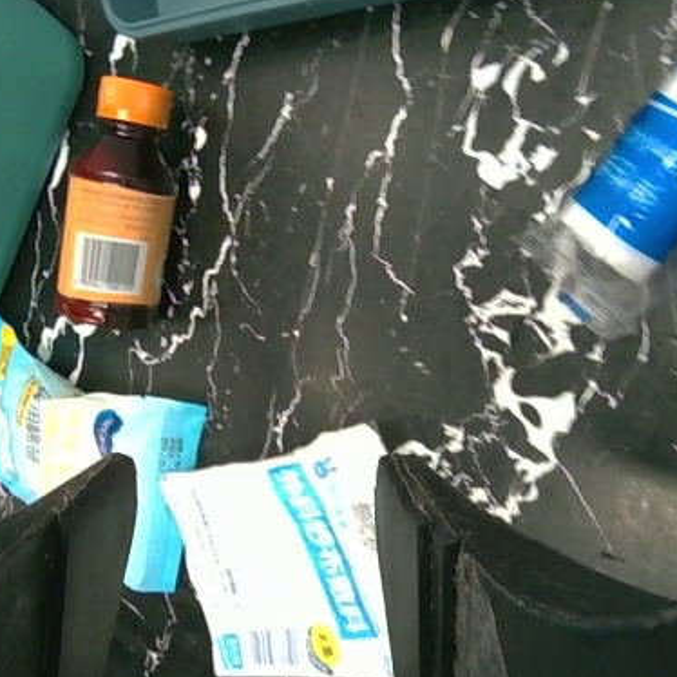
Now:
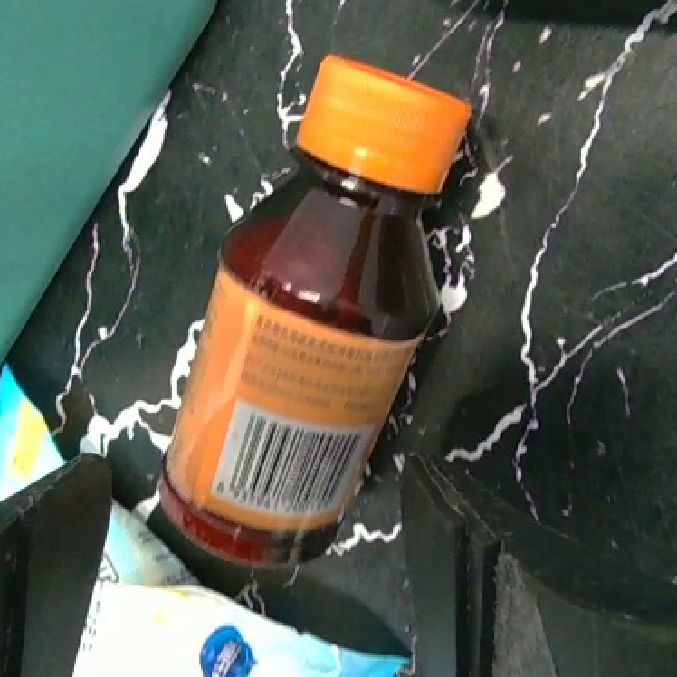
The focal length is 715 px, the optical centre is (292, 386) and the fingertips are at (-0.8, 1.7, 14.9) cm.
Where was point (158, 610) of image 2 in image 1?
[72, 415]
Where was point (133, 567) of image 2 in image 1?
[58, 391]
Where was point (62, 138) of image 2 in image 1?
[9, 149]
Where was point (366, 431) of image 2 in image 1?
[143, 245]
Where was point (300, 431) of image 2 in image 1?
[107, 242]
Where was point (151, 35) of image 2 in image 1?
[48, 95]
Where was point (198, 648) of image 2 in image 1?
[91, 426]
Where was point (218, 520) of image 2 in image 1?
[78, 301]
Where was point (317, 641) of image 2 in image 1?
[153, 399]
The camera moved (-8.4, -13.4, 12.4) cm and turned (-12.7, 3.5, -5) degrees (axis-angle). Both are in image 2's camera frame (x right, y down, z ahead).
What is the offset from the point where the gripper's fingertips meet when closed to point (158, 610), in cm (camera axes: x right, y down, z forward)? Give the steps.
Same point in image 1: (72, 415)
Lens distortion: small
Corrected for the turn = (72, 415) rotated by (12.7, -3.5, 5) degrees = (24, 232)
Shift in y = 232 - 610 = -378 px
Pixels from centre = 232 - 386 = -154 px
Depth = (focal length * move down - pixels from centre * move ahead) / shift = (715 * (-13.4) - (-154) * 12.4) / (-378) = (-9581 - (-1909.6)) / (-378) = -7671.4 / (-378) = 20.3 cm
Right of the camera = (x - centre x) * depth / focal length = (158 - 292) * 20.3 / 715 = -3.8 cm
Down from the camera = (y - centre y) * depth / focal length = (610 - 386) * 20.3 / 715 = 6.4 cm
Offset = (right, down, depth) - fingertips = (-3.8, 6.4, 20.3) - (-0.8, 1.7, 14.9) = (-3.0, 4.7, 5.4) cm
Between the fingers? no
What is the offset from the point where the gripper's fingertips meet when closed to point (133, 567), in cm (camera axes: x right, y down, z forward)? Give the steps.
Same point in image 1: (58, 391)
Lens distortion: small
Corrected for the turn = (58, 391) rotated by (12.7, -3.5, 5) degrees = (9, 205)
Shift in y = 205 - 567 = -362 px
Pixels from centre = 205 - 386 = -181 px
Depth = (focal length * move down - pixels from centre * move ahead) / shift = (715 * (-13.4) - (-181) * 12.4) / (-362) = (-9581 - (-2244.4)) / (-362) = -7336.6 / (-362) = 20.3 cm
Right of the camera = (x - centre x) * depth / focal length = (133 - 292) * 20.3 / 715 = -4.5 cm
Down from the camera = (y - centre y) * depth / focal length = (567 - 386) * 20.3 / 715 = 5.1 cm
Offset = (right, down, depth) - fingertips = (-4.5, 5.1, 20.3) - (-0.8, 1.7, 14.9) = (-3.7, 3.4, 5.4) cm
Between the fingers? no
